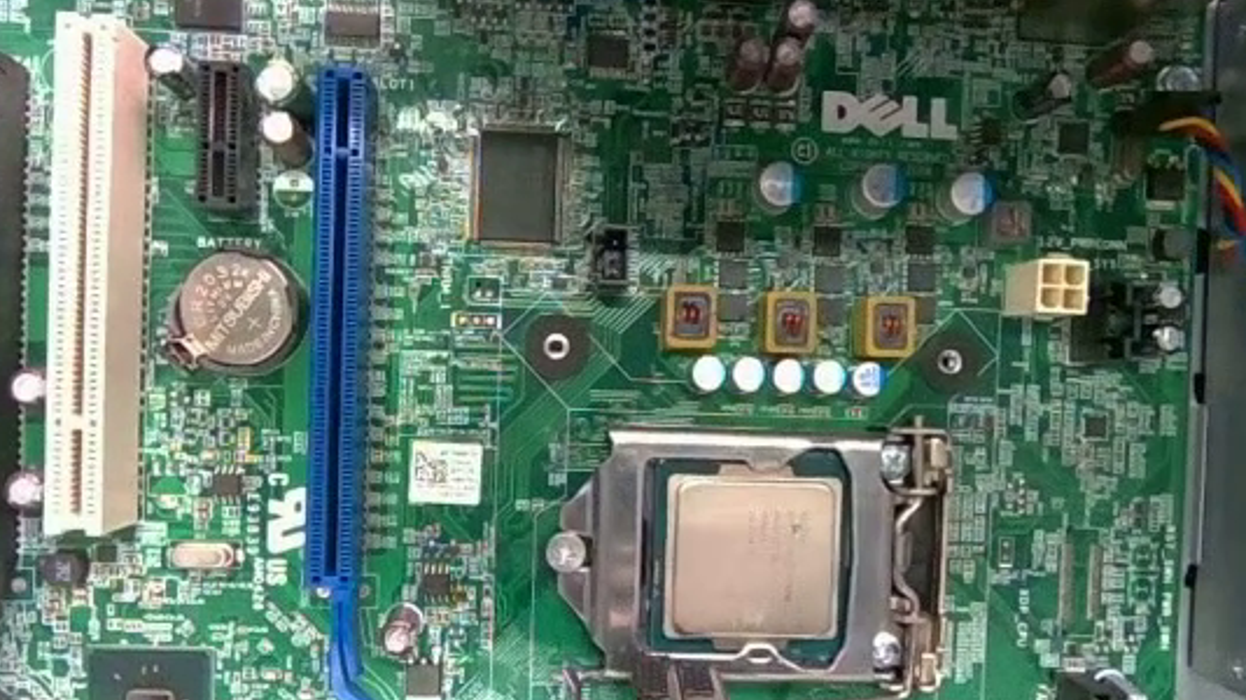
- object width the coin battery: 0.02 m.
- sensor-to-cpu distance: 0.17 m.
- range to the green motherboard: 0.17 m.
